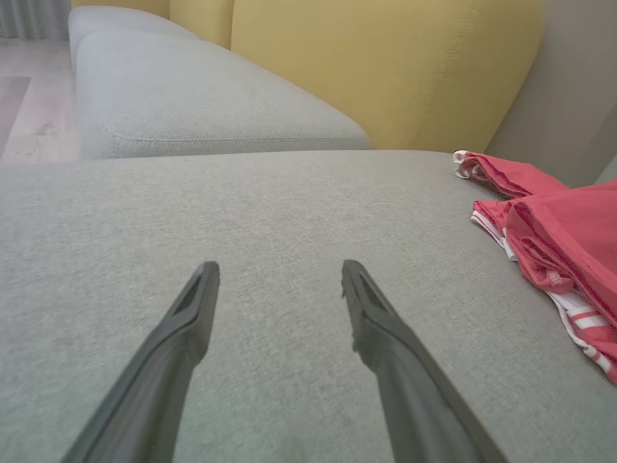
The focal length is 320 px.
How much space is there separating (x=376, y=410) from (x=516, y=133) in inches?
34.85

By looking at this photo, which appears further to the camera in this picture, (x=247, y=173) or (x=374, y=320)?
(x=247, y=173)

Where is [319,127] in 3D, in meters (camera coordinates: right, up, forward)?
(0.021, 0.205, 0.633)

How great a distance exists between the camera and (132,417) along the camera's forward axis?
0.172 ft

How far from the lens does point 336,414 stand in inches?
5.48

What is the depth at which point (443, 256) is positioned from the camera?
0.26 metres

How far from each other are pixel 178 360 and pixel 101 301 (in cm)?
11.4

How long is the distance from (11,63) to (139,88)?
6.895 ft

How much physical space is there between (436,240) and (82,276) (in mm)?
262

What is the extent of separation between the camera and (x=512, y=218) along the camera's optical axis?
283mm

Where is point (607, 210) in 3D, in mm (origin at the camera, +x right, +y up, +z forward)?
(237, 17, 262)

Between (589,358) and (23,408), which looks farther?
(589,358)

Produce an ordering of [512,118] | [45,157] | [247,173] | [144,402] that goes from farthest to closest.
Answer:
[45,157], [512,118], [247,173], [144,402]

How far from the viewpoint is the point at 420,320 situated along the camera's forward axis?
0.648ft

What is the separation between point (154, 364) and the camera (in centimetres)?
6.3

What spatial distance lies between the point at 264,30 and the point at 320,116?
2.299 ft

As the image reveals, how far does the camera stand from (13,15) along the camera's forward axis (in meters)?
2.30

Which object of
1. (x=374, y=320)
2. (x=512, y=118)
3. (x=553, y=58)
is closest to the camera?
(x=374, y=320)

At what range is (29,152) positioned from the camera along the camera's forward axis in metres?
0.97

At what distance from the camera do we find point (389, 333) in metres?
0.08

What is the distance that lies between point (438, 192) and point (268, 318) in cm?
28.4

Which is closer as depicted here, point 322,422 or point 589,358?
point 322,422

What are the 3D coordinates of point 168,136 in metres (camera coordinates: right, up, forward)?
(-0.214, 0.146, 0.469)
